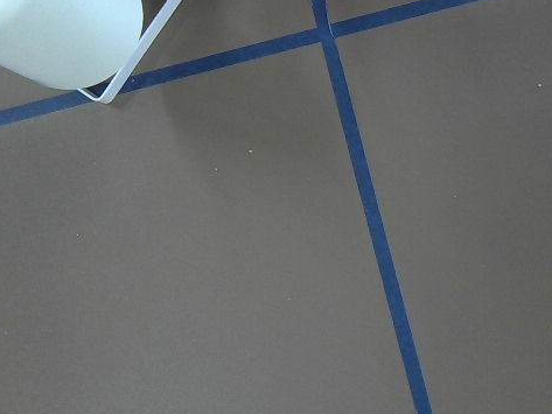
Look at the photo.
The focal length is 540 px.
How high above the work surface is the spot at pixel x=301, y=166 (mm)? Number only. 0
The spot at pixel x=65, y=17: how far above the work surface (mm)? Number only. 135
